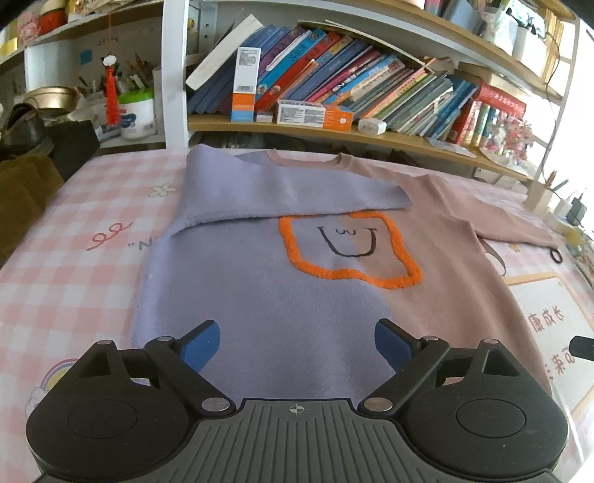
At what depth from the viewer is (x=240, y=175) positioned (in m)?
0.340

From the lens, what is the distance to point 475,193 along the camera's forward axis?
48.3 centimetres

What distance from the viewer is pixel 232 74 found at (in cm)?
42.7

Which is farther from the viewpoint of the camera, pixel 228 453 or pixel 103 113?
pixel 103 113

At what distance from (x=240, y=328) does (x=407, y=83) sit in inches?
23.05

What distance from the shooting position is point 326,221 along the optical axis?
0.996ft

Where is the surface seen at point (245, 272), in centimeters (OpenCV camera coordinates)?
(-4.5, 1.5, 23.3)

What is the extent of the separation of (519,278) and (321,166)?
34.9 centimetres

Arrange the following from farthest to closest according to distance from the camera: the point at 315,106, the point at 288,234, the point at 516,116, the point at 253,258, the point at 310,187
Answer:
the point at 516,116 → the point at 315,106 → the point at 310,187 → the point at 288,234 → the point at 253,258

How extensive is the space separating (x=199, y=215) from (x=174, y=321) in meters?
0.122

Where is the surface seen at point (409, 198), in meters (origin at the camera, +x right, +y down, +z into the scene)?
(0.152, -0.079, 0.352)

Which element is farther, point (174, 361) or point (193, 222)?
point (193, 222)

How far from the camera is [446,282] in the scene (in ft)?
0.833

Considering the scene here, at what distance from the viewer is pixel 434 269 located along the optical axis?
268 mm

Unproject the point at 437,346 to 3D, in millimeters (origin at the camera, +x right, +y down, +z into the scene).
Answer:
(50, 32, 86)

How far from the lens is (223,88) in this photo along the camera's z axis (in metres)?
0.451

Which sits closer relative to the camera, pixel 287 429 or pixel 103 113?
pixel 287 429

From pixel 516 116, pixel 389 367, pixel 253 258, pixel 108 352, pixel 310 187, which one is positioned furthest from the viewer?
pixel 516 116

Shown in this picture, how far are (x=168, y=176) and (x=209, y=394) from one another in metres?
0.379

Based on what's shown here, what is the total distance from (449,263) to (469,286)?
37 millimetres

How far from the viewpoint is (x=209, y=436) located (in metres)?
0.047

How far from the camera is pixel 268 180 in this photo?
13.63 inches

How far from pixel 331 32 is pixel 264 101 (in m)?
0.201
